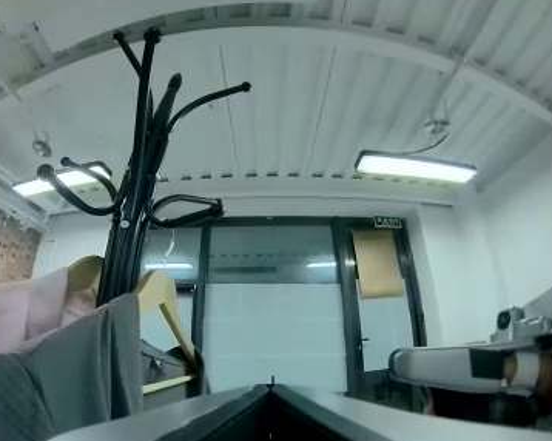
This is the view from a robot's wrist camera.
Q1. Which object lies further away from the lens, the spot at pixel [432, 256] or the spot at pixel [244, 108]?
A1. The spot at pixel [432, 256]

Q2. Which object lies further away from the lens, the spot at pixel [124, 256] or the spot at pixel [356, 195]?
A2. The spot at pixel [356, 195]

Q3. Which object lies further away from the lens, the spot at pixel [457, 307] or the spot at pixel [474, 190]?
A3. The spot at pixel [474, 190]

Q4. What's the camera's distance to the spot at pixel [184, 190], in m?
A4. Around 2.51 m

